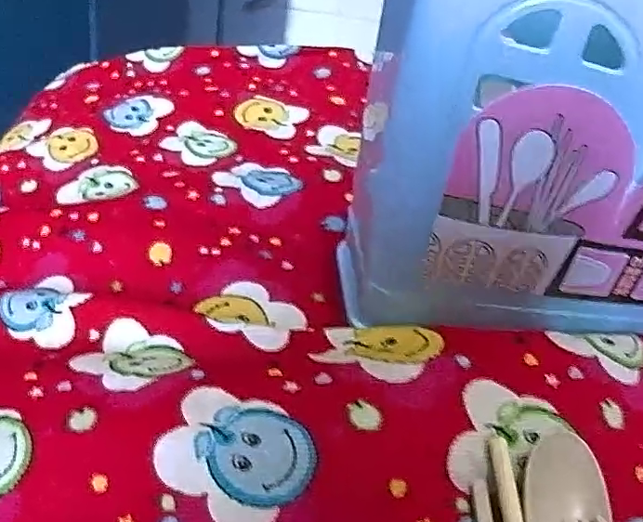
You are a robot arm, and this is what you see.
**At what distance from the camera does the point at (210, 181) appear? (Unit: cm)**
25.1

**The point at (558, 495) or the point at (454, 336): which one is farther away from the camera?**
point at (454, 336)

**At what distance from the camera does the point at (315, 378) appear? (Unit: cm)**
15.3

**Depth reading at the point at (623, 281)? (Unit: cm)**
16.7

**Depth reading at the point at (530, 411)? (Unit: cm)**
14.5

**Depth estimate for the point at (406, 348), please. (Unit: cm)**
16.4

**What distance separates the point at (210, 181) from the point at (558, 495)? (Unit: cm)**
19.0

